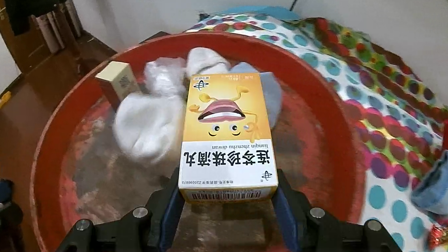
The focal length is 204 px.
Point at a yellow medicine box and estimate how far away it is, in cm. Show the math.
Pixel: (226, 135)
Opposite edges: (182, 138), (270, 134)
Size in pixels = √((270 − 182)² + (138 − 134)²) = 88 px
Actual size ≈ 5.0 cm
Distance from the camera = focal length × actual size / size in pixels = 204 × 5.0 / 88 = 11.6 cm
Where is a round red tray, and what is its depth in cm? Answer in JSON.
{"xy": [334, 108], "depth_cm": 17.6}
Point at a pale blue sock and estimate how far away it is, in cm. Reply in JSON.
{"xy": [269, 93], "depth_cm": 17.6}
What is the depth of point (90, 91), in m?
0.225
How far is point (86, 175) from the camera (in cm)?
17.1
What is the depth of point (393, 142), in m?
0.182
